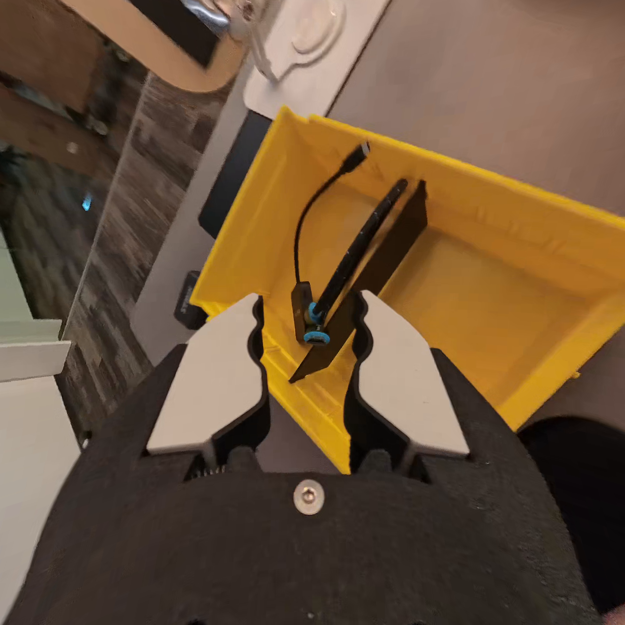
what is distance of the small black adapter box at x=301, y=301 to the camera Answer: Maybe 27.3 centimetres.
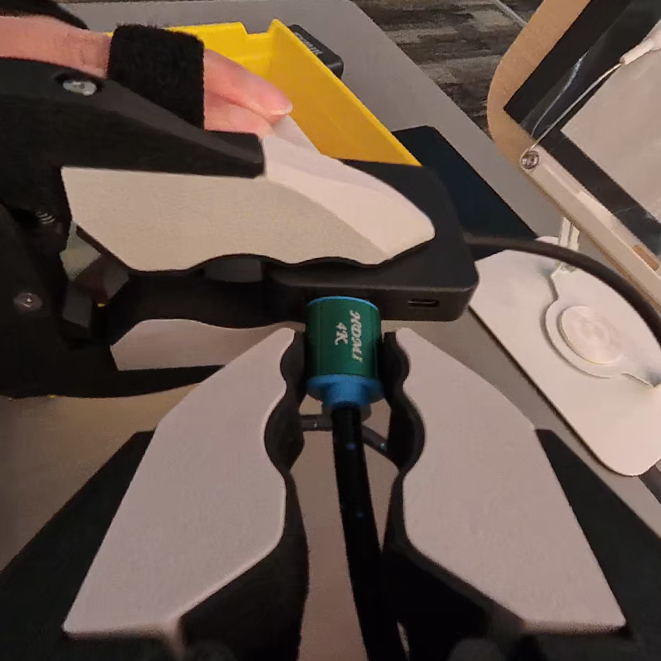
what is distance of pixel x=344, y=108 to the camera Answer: Maybe 42.3 centimetres.
